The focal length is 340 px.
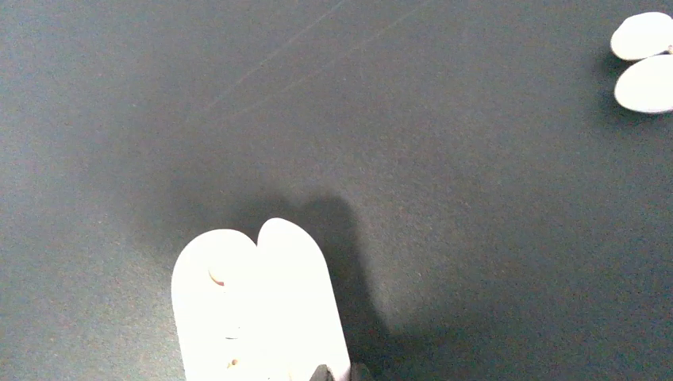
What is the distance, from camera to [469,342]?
0.102 meters

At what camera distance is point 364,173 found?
0.391 ft

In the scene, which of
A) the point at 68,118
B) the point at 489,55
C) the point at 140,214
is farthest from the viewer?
the point at 68,118

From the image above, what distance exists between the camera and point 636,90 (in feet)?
0.304

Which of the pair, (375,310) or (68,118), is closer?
(375,310)

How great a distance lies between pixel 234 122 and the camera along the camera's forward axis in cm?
13.7

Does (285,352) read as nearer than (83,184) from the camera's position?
Yes

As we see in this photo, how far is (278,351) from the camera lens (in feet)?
0.344

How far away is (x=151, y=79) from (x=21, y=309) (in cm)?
12.2

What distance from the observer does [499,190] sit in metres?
0.106

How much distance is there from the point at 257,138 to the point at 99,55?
0.102m

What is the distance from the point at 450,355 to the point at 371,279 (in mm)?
32

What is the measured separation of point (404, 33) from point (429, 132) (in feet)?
0.125

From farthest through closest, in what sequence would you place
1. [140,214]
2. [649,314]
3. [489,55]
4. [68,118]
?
[68,118], [140,214], [489,55], [649,314]

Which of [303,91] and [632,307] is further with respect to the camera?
[303,91]

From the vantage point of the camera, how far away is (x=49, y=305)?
152 mm

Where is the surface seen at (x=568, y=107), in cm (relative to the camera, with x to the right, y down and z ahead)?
(7.2, -2.6, 10.4)

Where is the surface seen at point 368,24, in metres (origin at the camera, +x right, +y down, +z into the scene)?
(0.013, -0.062, 0.127)

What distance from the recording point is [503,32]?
0.369 feet

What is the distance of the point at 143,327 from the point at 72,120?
10.6cm

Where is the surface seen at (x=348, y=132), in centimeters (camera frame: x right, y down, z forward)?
(0.6, -2.1, 12.3)

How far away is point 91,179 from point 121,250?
1.50 inches

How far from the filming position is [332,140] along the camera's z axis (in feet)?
0.408
